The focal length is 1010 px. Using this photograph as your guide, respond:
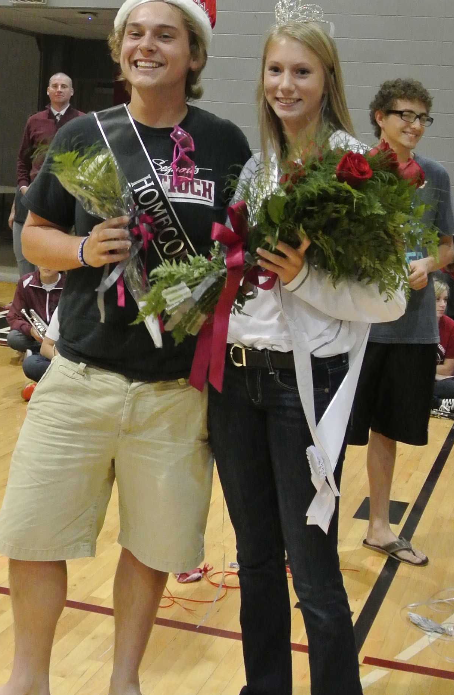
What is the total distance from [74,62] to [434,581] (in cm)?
1235

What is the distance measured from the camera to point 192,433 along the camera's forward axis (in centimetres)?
229

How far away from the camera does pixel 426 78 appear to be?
8.56 m

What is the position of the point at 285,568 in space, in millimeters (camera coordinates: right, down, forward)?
(136, 515, 2356)

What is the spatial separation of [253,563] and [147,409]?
16.9 inches

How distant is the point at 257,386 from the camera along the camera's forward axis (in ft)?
7.08

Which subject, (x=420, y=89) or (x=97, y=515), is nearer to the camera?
(x=97, y=515)

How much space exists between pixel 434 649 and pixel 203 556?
1.07 m

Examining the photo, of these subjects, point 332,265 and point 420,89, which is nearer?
point 332,265

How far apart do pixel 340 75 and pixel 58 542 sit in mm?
1204

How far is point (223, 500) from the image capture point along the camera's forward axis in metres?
4.17

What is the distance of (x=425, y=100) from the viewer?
11.7 ft

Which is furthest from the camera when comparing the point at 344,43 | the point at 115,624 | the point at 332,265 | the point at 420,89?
the point at 344,43

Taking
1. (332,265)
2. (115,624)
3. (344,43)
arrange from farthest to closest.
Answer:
(344,43), (115,624), (332,265)

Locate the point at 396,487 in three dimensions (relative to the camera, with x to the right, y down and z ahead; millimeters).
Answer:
(791, 652, 4729)

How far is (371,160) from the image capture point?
207 centimetres

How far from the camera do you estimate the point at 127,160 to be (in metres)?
2.21

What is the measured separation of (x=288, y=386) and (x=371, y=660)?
1191mm

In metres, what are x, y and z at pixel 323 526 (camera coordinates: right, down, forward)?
(0.20, 0.38, 2.13)

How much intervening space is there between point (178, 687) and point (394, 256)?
135 cm

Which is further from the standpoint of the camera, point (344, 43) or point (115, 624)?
point (344, 43)

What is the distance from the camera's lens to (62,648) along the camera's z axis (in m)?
2.87

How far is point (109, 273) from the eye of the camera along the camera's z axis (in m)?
2.18
